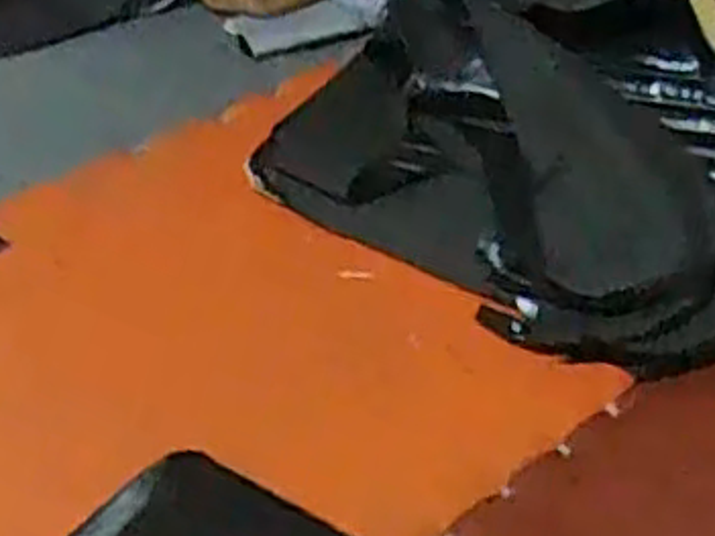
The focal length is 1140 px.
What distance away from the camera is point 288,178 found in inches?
40.41

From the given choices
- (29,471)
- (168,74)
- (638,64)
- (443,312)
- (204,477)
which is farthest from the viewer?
(168,74)

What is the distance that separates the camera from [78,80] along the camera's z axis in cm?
118.4

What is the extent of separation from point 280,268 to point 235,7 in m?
0.42

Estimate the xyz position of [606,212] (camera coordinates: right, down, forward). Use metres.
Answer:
(0.220, -0.049, 0.991)

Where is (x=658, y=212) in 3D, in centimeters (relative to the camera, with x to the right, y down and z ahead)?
(26.6, -4.9, 98.3)

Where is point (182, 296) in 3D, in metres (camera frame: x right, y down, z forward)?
(-0.132, 0.022, 0.921)

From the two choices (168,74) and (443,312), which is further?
(168,74)

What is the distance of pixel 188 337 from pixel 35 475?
6.04 inches

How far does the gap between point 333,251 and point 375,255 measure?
36mm

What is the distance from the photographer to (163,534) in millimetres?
595

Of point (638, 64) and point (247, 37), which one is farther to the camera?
point (247, 37)

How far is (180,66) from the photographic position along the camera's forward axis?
1222mm

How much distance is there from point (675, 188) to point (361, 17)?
1.403 ft

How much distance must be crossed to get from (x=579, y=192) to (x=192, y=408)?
1.266 feet

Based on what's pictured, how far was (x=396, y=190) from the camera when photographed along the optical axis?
1016mm

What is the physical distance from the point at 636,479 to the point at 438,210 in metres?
0.32

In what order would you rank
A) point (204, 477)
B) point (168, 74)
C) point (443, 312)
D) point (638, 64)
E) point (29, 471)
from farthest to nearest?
point (168, 74), point (638, 64), point (443, 312), point (29, 471), point (204, 477)

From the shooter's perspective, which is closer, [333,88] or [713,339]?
[713,339]

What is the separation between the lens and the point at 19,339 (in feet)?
2.92

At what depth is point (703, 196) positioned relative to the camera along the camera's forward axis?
0.98 meters

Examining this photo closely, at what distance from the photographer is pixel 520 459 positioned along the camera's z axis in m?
0.85

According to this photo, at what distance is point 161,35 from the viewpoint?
1.24 meters
